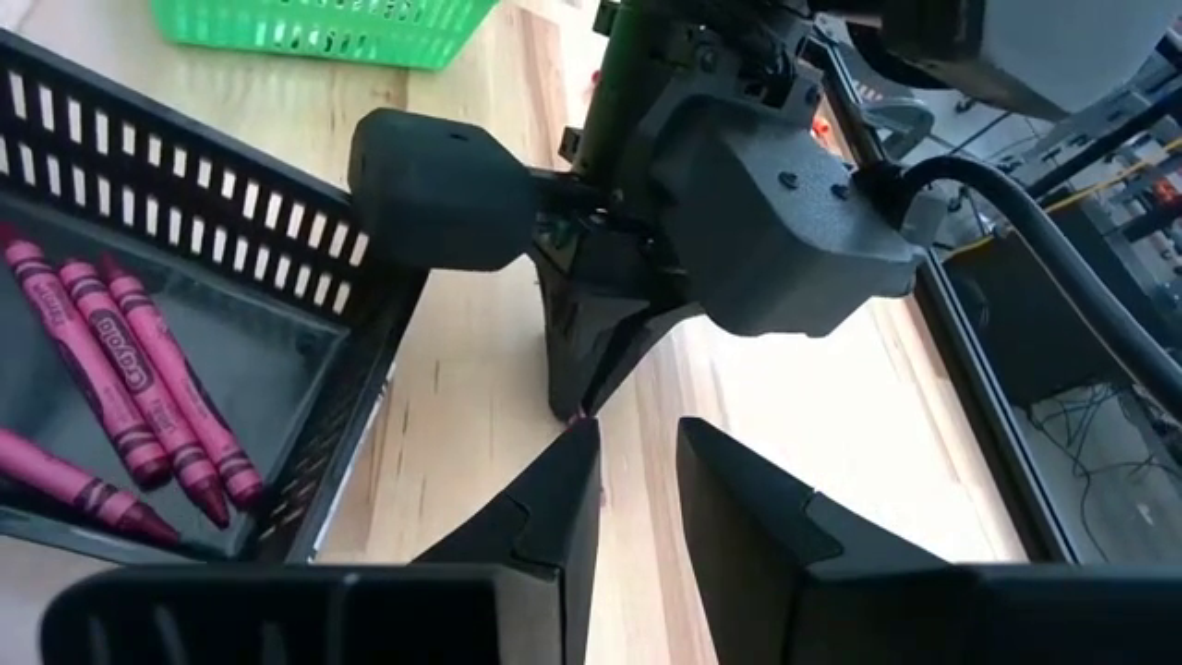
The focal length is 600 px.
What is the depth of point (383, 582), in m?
0.035
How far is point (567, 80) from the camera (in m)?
0.372
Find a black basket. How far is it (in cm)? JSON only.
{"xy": [130, 183], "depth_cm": 18.0}
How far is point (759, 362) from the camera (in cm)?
32.9
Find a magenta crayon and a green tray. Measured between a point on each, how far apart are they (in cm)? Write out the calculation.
Magenta crayon: pixel (150, 326), depth ≈ 18.1 cm
Green tray: pixel (409, 34), depth ≈ 28.4 cm
Gap in the image plane ≈ 15.0 cm
Depth gap = 28.4 - 18.1 = 10.3 cm
Distance = √(gap in the image plane² + depth gap²) = √(15.0² + 10.3²) = 18.2 cm
